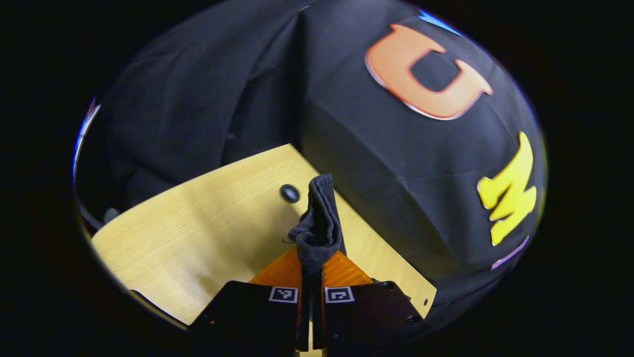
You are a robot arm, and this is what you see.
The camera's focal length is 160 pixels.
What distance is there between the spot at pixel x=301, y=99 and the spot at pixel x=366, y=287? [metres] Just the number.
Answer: 0.443
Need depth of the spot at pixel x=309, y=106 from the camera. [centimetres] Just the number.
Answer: 37.0
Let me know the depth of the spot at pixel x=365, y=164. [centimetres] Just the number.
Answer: 37.3
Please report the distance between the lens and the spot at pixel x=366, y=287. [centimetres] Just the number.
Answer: 6.3
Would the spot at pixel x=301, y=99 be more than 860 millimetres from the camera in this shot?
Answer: No
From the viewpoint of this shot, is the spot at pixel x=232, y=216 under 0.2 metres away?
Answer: No
